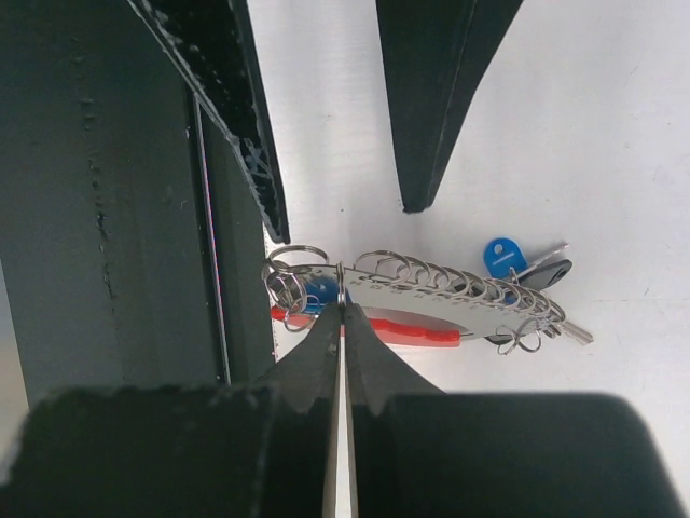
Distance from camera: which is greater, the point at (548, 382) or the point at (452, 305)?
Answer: point at (548, 382)
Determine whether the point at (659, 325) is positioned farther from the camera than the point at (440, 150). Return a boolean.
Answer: true
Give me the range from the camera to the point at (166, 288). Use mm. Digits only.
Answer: 258
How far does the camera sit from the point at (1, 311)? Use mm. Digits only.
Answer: 266
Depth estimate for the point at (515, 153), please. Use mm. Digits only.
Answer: 236
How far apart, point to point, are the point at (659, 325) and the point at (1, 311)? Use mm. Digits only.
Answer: 408
